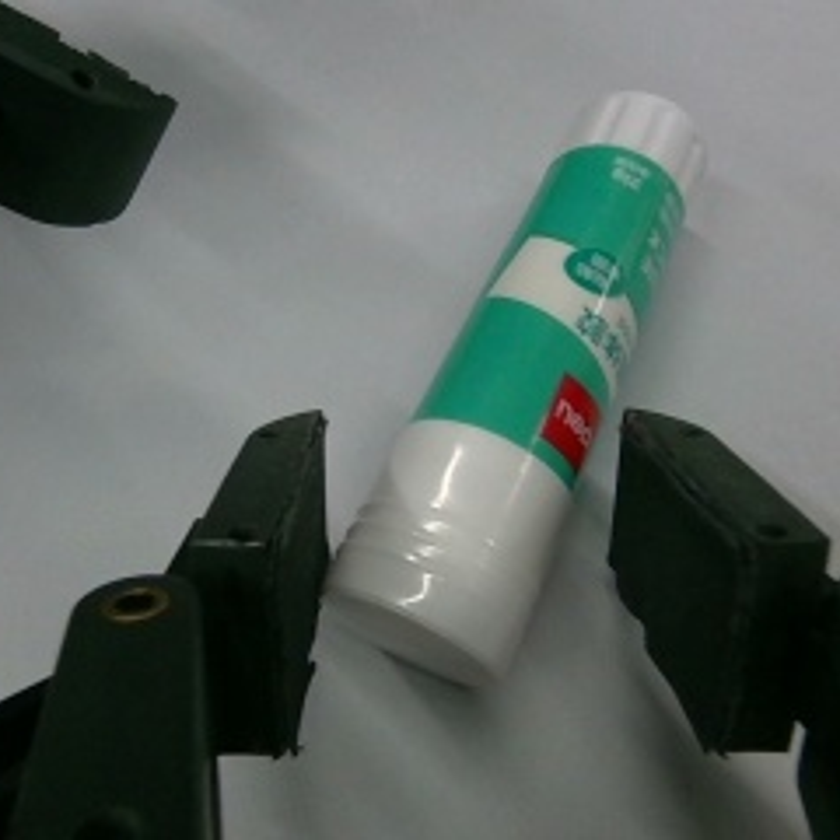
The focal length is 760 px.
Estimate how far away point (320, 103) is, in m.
0.178
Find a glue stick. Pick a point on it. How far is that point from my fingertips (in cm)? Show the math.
Where the fingertips would meet: at (468, 464), depth ≈ 11.2 cm
Glue stick: at (449, 547), depth ≈ 9.1 cm
Ahead = object depth − fingertip depth = 9.1 − 11.2 = -2.1 cm
Right of the fingertips ≈ -0.4 cm
Down from the fingertips ≈ 0.9 cm
Straight-line distance = √(ahead² + right² + down²) = √((-2.1)² + (-0.4)² + 0.9²) = 2.3 cm
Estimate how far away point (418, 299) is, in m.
0.142
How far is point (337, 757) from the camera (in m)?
0.102
